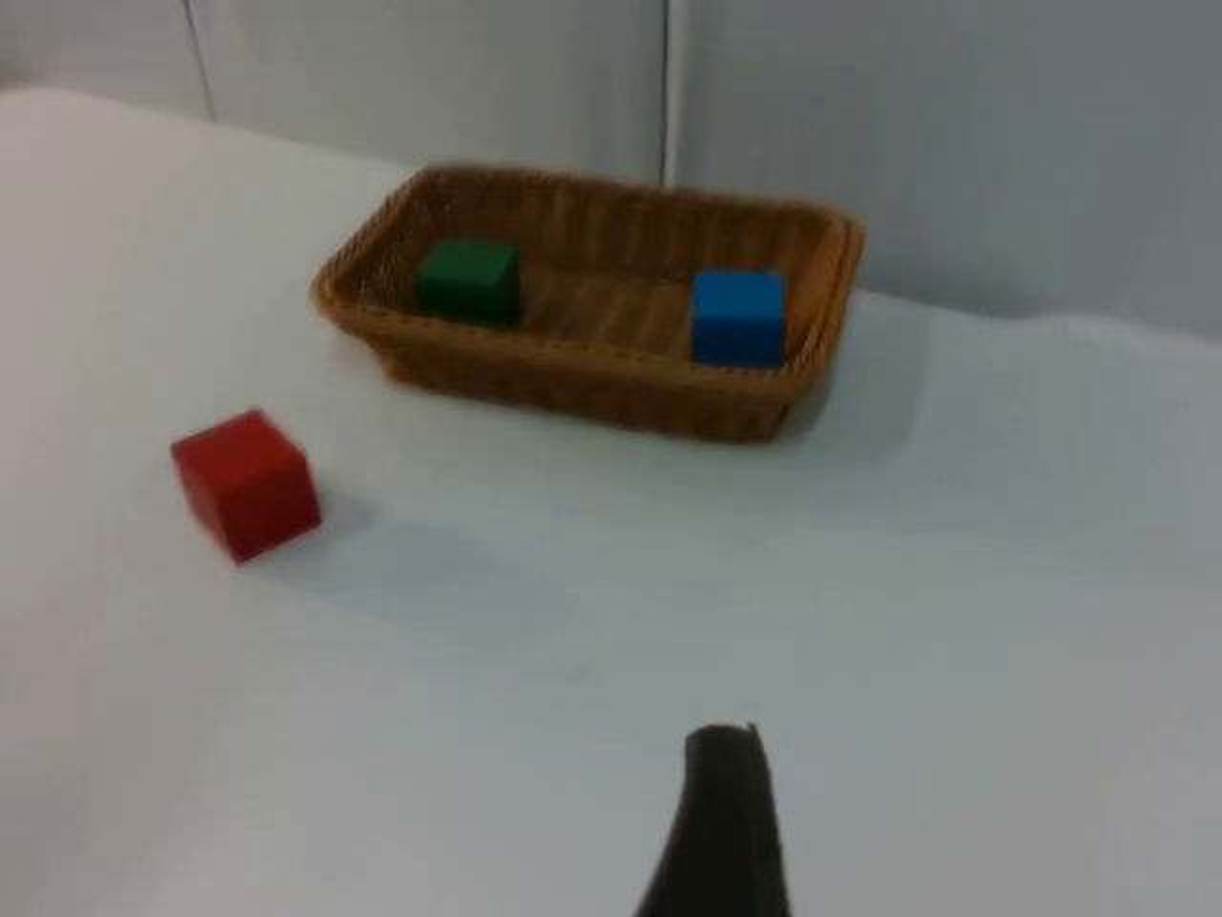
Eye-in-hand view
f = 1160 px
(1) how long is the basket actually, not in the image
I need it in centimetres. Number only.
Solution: 29.2
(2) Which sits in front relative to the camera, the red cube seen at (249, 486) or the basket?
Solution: red cube
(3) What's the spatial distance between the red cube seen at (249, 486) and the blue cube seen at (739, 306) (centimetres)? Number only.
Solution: 27.4
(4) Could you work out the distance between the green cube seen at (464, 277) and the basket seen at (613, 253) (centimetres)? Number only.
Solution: 12.9
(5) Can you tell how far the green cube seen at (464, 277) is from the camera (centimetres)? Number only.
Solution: 66.5
